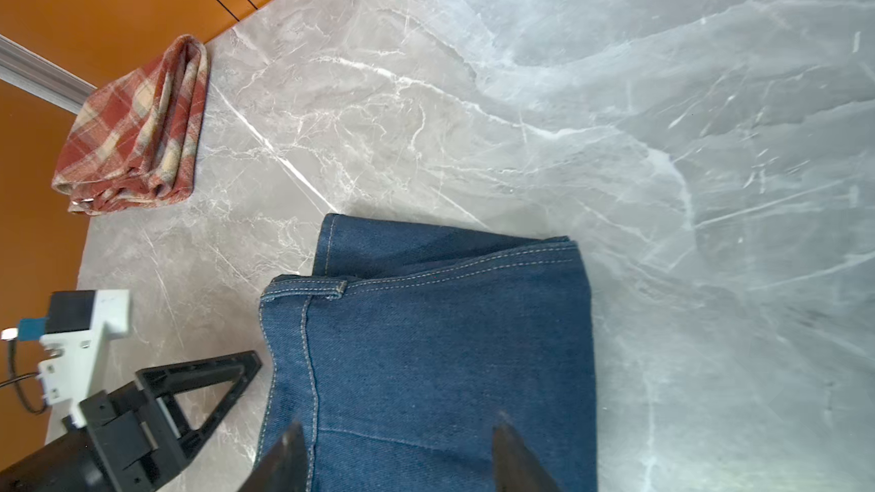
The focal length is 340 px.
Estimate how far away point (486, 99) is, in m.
0.279
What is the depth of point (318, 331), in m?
0.222
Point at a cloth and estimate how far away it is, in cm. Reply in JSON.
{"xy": [428, 338], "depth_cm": 20.0}
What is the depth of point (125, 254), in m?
0.473
